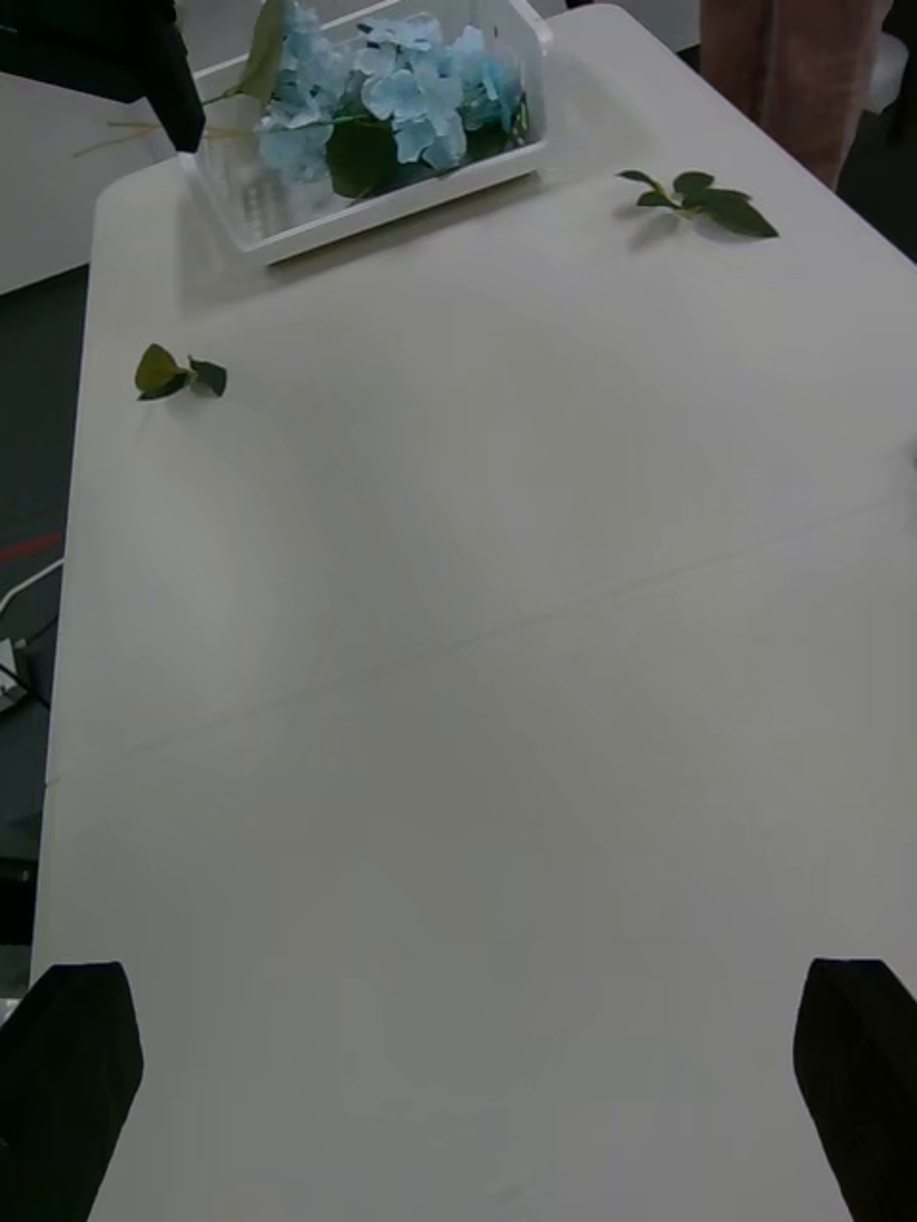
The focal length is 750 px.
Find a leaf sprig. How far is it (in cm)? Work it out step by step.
Position in the image: (692, 193)
Edges: (619, 174), (761, 214)
Span in the image = sqrt((761 - 619)^2 + (214 - 174)^2) = 148 px
Real span ≈ 13.6 cm
Depth = focal length * real span / span in the image = 750 * 13.6 / 148 = 68.9 cm
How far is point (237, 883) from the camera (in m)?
0.436
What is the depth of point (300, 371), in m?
0.686
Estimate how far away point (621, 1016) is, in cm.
35.8
